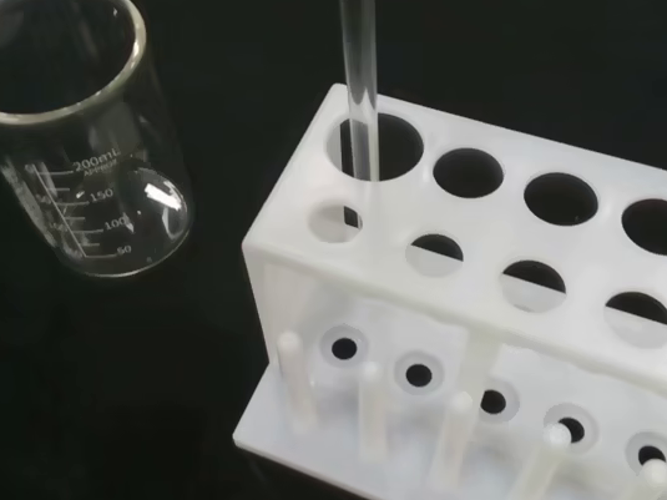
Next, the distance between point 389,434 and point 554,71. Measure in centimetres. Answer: 20.6 centimeters
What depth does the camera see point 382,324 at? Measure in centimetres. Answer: 29.8 centimeters
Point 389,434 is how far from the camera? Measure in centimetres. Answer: 27.1 centimeters
